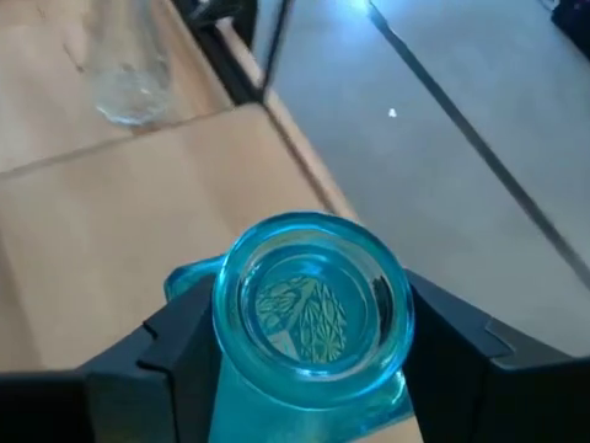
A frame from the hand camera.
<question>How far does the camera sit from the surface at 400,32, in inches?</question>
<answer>Depth: 74.6 in.</answer>
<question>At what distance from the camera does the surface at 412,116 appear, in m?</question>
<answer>The depth is 1.666 m.</answer>
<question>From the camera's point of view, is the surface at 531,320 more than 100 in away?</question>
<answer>Nope.</answer>
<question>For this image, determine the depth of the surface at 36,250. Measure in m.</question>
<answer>It's roughly 0.221 m from the lens.</answer>
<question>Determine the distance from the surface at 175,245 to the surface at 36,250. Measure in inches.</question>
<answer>Estimated: 3.1 in.</answer>
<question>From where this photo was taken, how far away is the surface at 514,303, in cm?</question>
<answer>Depth: 138.8 cm.</answer>
